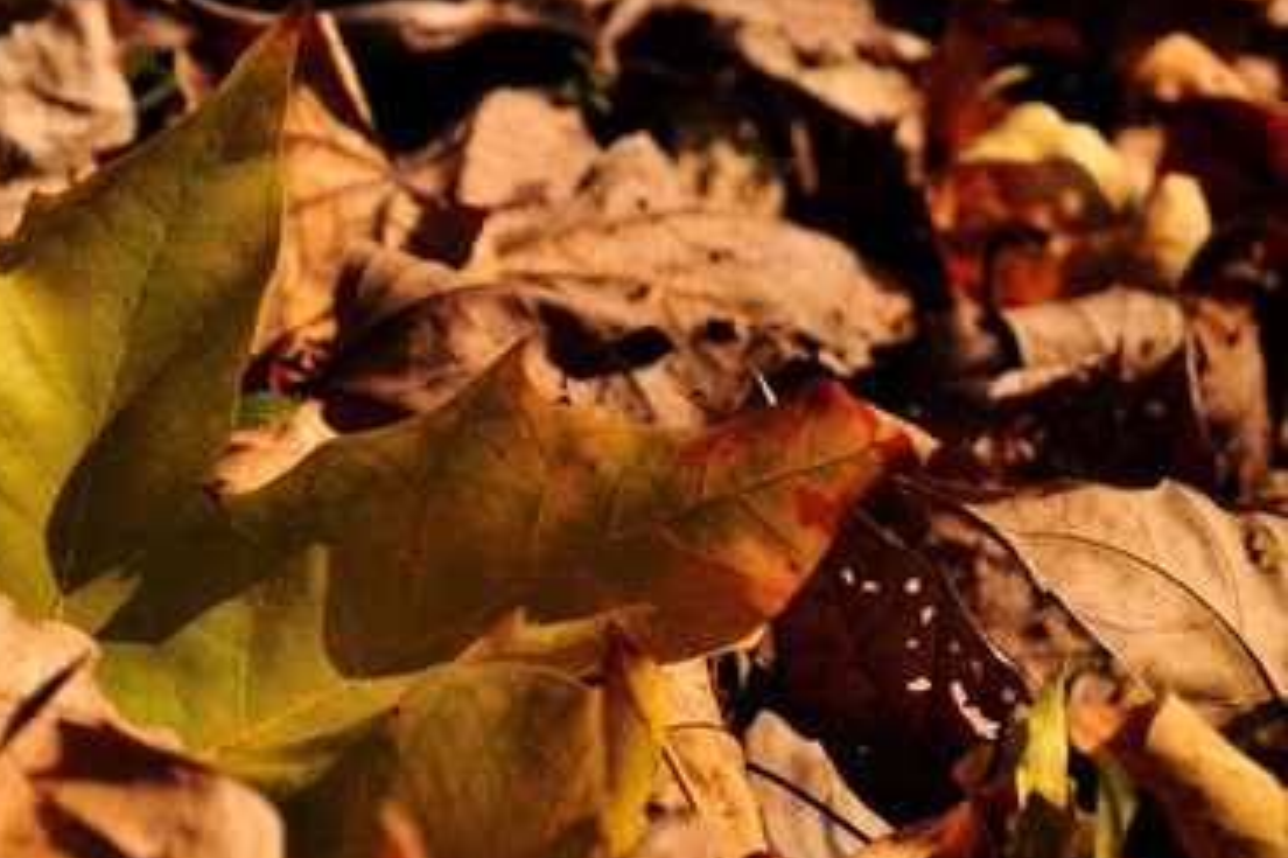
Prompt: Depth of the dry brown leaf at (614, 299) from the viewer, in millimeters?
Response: I'd say 438 millimeters.

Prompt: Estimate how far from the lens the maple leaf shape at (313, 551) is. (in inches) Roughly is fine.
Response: Depth: 13 inches.

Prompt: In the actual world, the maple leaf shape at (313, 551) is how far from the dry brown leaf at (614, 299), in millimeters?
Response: Looks like 130 millimeters.

